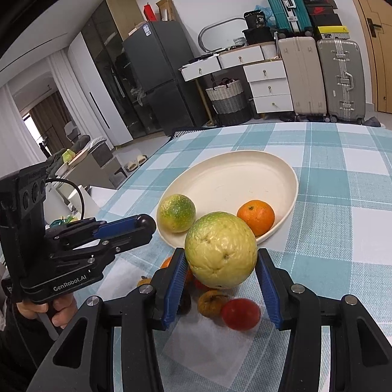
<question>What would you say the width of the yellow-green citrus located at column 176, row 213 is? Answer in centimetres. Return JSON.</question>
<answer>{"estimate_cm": 5.3}</answer>
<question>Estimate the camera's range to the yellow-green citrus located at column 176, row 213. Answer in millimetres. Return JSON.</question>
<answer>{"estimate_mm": 231}</answer>
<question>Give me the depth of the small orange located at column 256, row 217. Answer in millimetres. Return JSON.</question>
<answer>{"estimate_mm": 201}</answer>
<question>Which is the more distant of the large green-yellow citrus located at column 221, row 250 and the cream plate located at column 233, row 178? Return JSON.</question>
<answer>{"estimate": "cream plate"}</answer>
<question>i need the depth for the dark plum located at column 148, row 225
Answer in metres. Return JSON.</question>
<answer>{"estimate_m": 0.179}</answer>
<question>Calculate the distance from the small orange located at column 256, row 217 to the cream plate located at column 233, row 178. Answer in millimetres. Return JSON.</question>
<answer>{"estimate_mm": 135}</answer>
